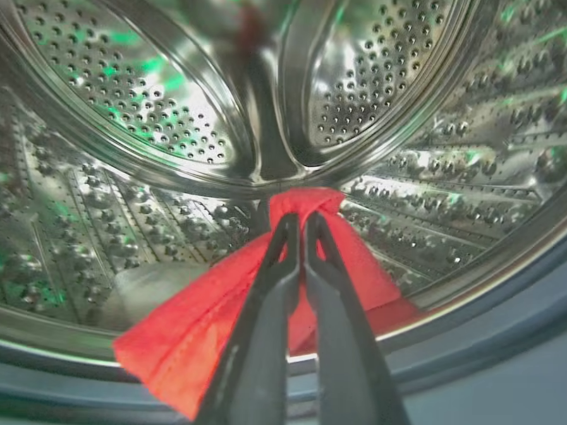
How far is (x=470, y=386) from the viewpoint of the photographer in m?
0.136

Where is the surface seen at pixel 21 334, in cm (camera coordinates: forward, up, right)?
(17.4, -6.6, -14.1)

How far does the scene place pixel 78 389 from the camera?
0.177 metres

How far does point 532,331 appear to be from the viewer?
0.127 metres

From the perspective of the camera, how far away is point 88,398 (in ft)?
0.579

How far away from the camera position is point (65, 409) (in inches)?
6.59

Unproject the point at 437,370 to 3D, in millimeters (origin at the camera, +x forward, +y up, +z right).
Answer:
(146, -77, 74)

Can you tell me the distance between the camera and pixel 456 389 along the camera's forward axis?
5.51 inches

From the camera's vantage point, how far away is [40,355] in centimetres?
17.4

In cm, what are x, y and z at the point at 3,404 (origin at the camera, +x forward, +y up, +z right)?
(15.4, -9.3, -13.5)

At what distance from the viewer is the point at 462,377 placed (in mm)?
140

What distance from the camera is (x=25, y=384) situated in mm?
165
